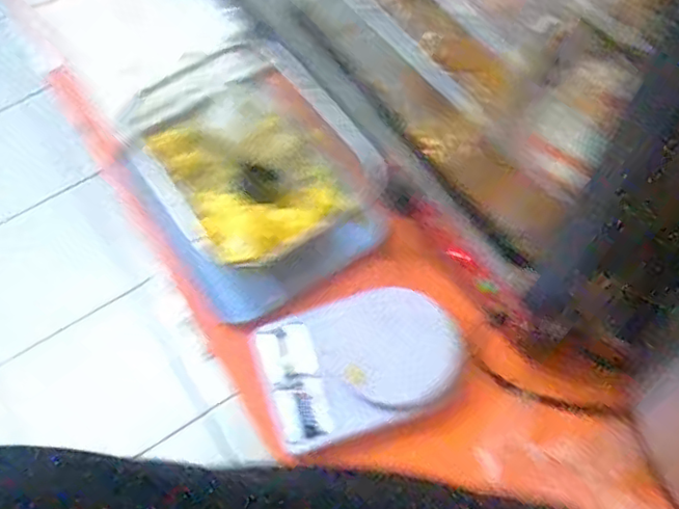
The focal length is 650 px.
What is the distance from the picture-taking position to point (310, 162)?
72.4 cm

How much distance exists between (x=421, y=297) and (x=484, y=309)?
63 millimetres

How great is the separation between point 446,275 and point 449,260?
0.016 metres

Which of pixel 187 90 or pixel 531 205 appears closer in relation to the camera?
pixel 531 205

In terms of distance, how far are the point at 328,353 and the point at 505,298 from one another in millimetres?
179

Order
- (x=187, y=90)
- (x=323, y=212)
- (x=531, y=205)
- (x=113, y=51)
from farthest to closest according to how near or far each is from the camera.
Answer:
(x=113, y=51)
(x=187, y=90)
(x=323, y=212)
(x=531, y=205)

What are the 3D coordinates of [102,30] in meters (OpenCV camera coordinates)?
(-0.310, -0.293, 0.848)

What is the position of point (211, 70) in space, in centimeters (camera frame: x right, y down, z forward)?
(-14.7, -21.1, 74.3)

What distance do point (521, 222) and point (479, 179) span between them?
0.057 m

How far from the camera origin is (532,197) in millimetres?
595

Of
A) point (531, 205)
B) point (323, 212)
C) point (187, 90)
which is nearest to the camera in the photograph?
point (531, 205)

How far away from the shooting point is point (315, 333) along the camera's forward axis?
646 millimetres

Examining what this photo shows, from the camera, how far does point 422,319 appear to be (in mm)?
641

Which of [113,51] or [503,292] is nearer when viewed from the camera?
[503,292]

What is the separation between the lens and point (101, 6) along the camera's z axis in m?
0.824

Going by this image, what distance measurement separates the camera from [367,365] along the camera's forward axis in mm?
634

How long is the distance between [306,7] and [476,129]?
27.2 centimetres

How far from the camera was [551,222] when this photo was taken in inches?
23.29

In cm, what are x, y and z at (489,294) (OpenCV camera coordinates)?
(14.5, 3.9, 62.7)

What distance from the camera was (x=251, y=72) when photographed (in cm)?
75.4

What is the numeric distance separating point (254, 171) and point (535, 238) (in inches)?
12.34

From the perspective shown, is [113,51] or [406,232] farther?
[113,51]

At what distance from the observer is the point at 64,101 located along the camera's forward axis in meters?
0.665
